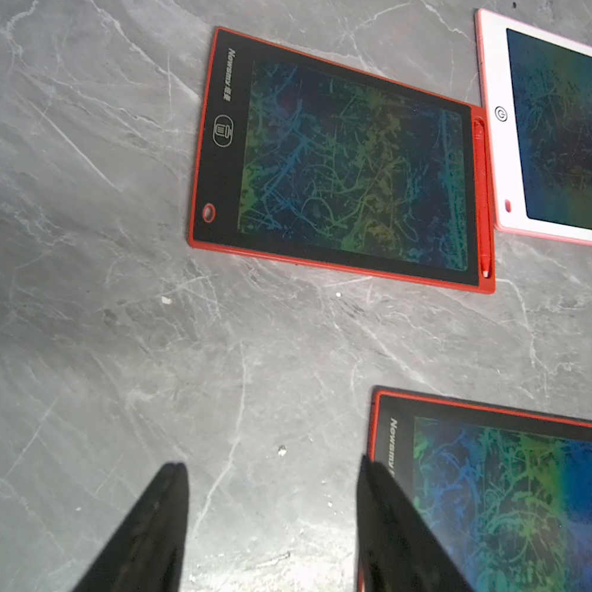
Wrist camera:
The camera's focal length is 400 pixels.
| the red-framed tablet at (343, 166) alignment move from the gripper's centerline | 1.6 inches to the right; 0.6 inches up |
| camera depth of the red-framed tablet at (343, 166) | 10.8 inches |
